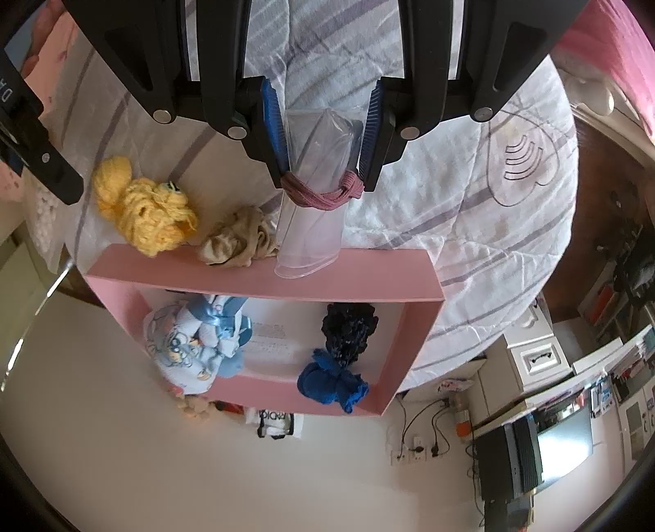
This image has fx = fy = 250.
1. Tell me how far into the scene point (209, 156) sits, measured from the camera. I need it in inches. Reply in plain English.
I'd say 6.2 inches.
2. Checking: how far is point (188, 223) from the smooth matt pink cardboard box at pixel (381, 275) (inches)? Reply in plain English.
~5.6 inches
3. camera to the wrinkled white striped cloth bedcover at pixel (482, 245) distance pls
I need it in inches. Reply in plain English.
7.1 inches or so.
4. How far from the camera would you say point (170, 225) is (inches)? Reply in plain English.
Its depth is about 6.2 inches.
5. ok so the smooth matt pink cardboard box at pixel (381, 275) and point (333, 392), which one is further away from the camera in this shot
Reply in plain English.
Point (333, 392), it's more distant.
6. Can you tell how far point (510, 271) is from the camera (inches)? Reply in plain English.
It's 7.7 inches away.
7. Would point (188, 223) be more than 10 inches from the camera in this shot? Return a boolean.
False
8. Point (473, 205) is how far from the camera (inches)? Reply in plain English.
Estimated at 6.3 inches.
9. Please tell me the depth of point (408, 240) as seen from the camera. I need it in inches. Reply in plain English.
Maybe 7.2 inches.
